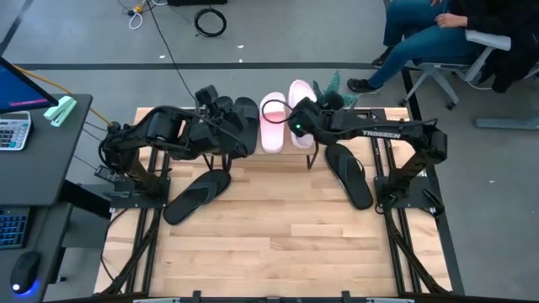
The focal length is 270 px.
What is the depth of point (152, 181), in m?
0.899
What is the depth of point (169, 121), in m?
0.500
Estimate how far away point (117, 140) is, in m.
0.567
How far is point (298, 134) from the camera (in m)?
0.898
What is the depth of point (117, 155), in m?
0.619
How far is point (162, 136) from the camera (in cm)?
49.0
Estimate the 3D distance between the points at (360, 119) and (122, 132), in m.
0.573
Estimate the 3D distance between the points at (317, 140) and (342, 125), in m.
0.101
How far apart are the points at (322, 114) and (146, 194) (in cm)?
63.9
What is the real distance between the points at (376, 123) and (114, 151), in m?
0.635
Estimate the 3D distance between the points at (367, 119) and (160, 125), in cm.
50.5
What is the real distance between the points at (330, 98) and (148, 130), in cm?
54.1
